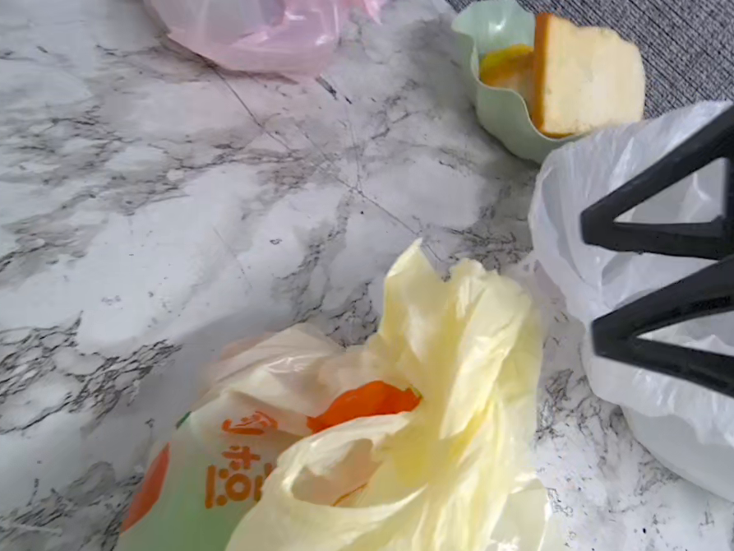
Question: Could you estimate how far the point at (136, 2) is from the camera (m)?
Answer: 0.50

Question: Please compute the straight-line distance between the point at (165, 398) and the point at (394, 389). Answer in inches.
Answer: 6

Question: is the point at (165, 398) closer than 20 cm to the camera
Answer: no

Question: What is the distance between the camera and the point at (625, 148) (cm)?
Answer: 48

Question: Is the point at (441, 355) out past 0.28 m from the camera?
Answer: no

